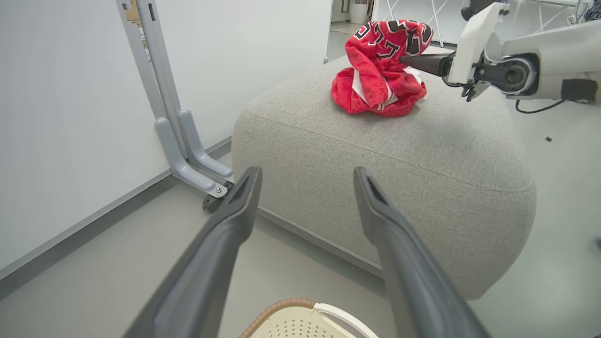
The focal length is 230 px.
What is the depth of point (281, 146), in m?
0.42
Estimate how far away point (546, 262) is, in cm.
55.5
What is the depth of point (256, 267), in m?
0.53
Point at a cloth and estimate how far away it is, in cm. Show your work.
Pixel: (378, 87)
Endpoints: (376, 113), (387, 21)
Size in the image = √((387 - 376)² + (113 - 21)²) = 93 px
Real size ≈ 14.3 cm
Distance from the camera = focal length · real size / size in the image = 230 · 14.3 / 93 = 35.4 cm
